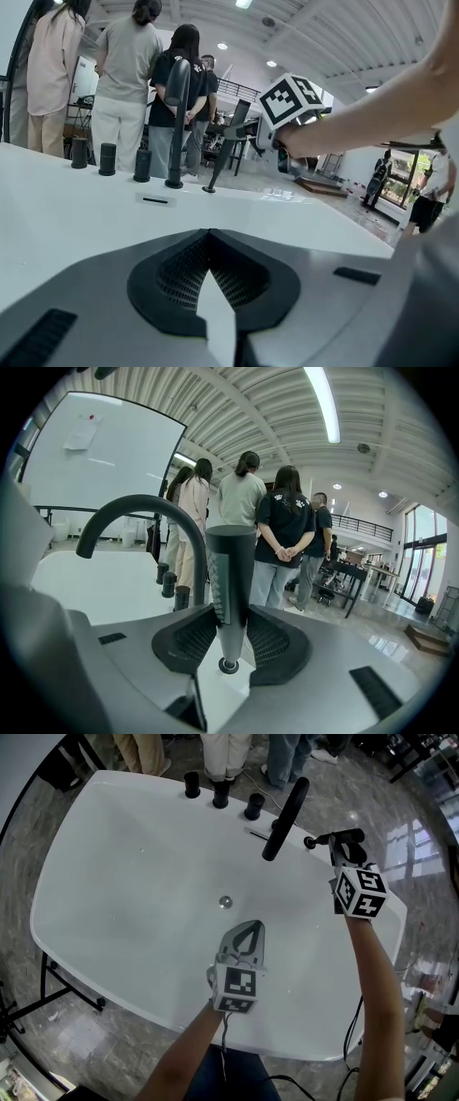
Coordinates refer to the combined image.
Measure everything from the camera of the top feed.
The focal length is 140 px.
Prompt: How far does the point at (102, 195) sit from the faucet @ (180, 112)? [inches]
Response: Just about 11.7 inches.

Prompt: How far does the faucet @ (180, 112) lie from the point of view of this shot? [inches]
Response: 11.9 inches, roughly.

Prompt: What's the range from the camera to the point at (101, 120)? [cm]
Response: Close to 56.1 centimeters.

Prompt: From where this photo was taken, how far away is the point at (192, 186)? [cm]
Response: I'd say 41.9 centimeters.

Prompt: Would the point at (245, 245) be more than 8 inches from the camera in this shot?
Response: Nope.

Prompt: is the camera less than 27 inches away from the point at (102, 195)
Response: Yep.

